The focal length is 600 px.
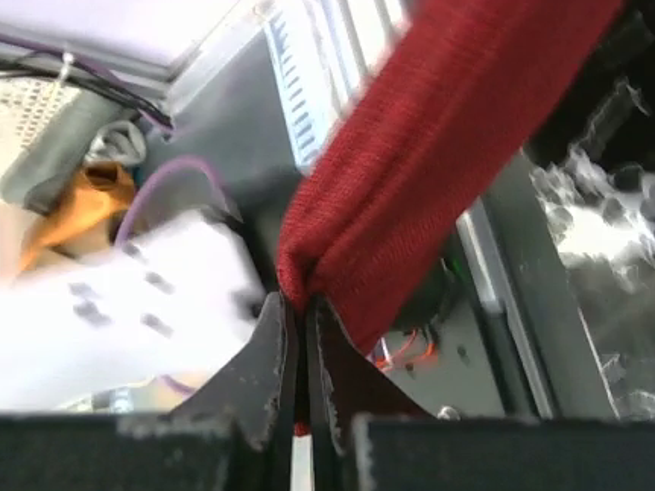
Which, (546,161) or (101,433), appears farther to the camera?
(546,161)

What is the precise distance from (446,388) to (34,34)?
1.530 feet

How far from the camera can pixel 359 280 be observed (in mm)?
154

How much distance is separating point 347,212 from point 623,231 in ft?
0.682

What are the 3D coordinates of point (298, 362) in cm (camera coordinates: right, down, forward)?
(-0.5, 2.1, 10.8)

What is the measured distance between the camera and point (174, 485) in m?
0.031

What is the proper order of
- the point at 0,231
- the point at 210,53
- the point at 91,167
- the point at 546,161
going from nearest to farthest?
1. the point at 546,161
2. the point at 210,53
3. the point at 91,167
4. the point at 0,231

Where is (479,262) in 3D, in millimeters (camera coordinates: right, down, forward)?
(87, 9, 346)

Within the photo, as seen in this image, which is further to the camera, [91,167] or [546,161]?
[91,167]

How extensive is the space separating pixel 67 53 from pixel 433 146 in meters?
0.497

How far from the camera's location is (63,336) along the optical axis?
231mm

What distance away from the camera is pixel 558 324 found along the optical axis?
31.8cm

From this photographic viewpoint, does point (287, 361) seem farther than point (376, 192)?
No

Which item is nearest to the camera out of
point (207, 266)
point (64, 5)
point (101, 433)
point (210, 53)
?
point (101, 433)

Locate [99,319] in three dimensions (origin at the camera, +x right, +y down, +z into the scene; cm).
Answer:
(-9.1, 3.0, 23.5)

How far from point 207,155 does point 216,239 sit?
32.4 centimetres

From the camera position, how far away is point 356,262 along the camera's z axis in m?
0.148

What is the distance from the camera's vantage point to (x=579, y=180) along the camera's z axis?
0.308m

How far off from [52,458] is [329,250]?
0.366ft

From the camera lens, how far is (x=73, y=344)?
0.232 m

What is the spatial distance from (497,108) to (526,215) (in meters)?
0.201

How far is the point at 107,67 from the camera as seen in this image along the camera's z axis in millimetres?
565

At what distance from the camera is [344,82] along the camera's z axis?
430 millimetres
